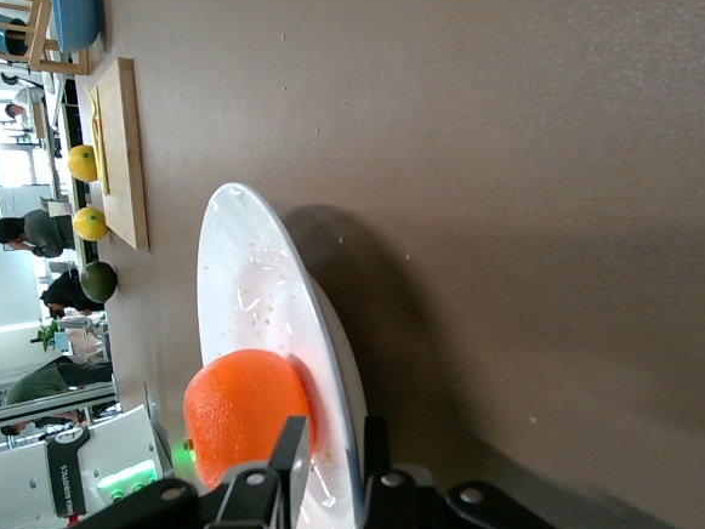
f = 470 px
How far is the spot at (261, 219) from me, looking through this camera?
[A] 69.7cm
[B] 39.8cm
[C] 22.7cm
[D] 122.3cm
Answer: C
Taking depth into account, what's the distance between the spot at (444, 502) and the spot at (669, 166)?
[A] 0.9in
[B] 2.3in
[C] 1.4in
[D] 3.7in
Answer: D
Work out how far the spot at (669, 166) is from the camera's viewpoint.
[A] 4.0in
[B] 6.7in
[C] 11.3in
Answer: A
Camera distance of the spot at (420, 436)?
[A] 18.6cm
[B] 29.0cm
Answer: A
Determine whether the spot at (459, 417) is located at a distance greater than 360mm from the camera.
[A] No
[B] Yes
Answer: A
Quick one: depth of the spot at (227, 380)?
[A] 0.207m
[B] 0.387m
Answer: A
